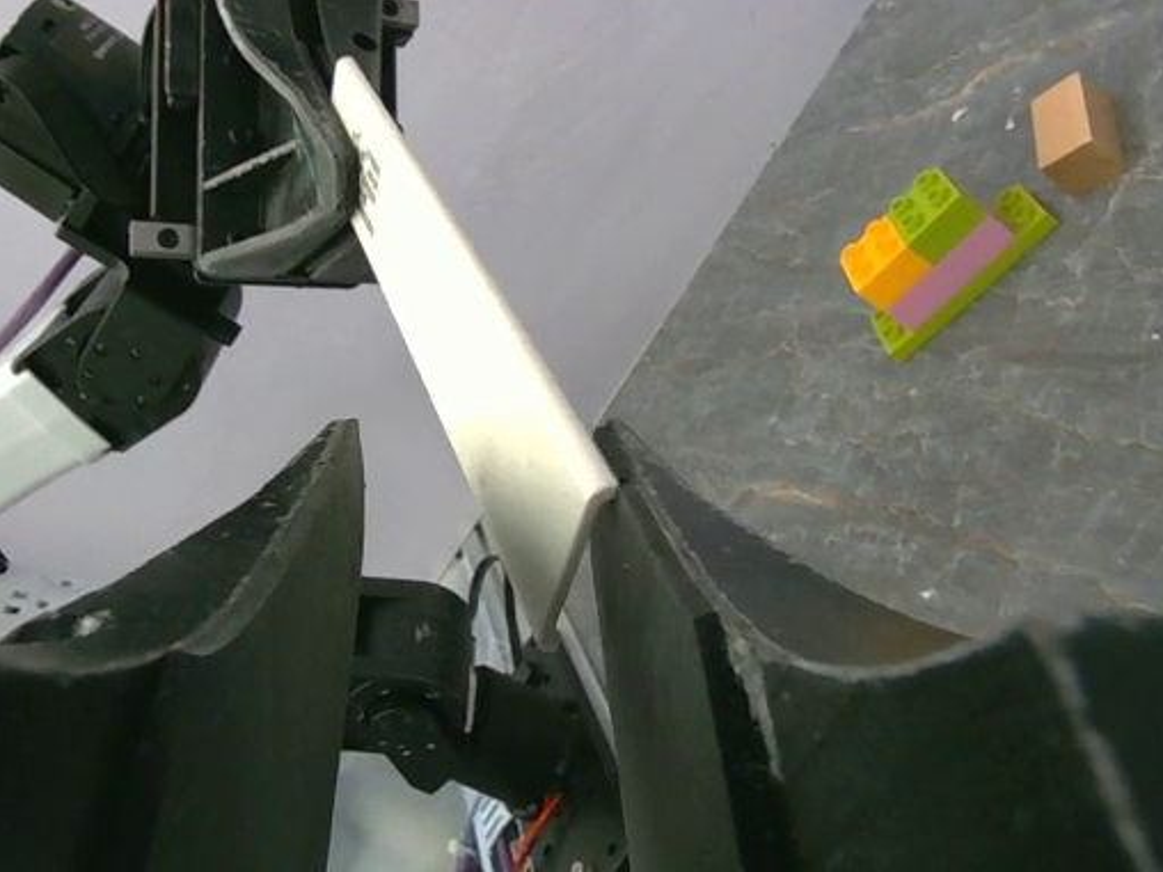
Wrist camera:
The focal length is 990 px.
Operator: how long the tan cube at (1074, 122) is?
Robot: Around 5.3 cm long.
